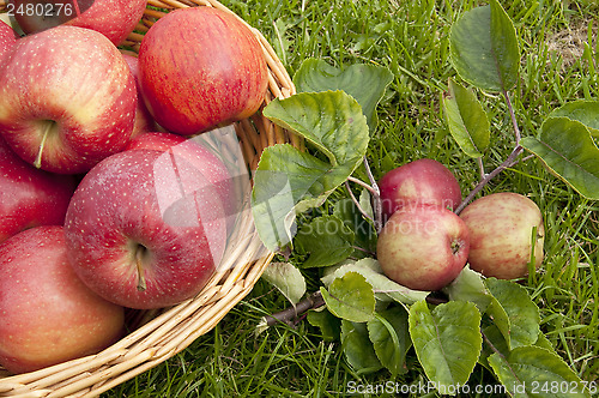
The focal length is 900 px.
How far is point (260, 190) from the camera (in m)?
0.45
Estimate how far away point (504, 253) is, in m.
0.50
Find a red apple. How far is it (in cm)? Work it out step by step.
Position in the image: (145, 229)
Endpoints: (70, 204), (222, 254)
Apparent span = √((222 - 70)² + (254 - 204)²) = 160 px
Actual span ≈ 7.7 cm
Distance from the camera = focal length · actual span / apparent span = 900 · 7.7 / 160 = 43.3 cm
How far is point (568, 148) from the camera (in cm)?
48.0
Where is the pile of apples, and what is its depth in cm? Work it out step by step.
Position in the image: (451, 234)
Endpoints: (383, 217), (542, 245)
Apparent span = √((542 - 383)² + (245 - 217)²) = 161 px
Actual span ≈ 8.9 cm
Distance from the camera = focal length · actual span / apparent span = 900 · 8.9 / 161 = 49.8 cm
